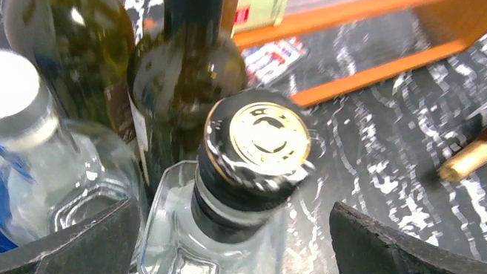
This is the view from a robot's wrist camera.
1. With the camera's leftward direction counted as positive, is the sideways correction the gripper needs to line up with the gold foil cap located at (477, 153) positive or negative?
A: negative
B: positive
A
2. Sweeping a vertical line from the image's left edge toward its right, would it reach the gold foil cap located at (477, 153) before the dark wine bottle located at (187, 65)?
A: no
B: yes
A
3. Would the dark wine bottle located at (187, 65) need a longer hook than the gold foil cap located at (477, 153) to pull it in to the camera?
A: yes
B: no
B
